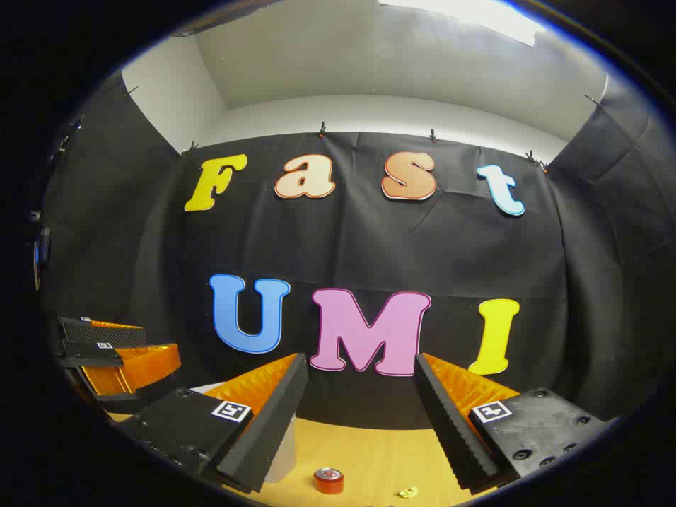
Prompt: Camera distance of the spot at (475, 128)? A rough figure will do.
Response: Close to 1365 mm.

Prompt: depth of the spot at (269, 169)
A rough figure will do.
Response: Roughly 825 mm.

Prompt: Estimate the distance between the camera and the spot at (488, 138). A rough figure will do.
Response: Depth: 1352 mm.

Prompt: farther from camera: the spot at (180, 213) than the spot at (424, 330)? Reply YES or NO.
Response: YES.

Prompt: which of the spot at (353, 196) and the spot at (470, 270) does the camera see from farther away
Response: The spot at (353, 196).

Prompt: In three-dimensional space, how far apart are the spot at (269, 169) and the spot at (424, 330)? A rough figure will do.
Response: The distance is about 880 mm.

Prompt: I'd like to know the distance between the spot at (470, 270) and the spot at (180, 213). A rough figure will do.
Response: I get 1209 mm.

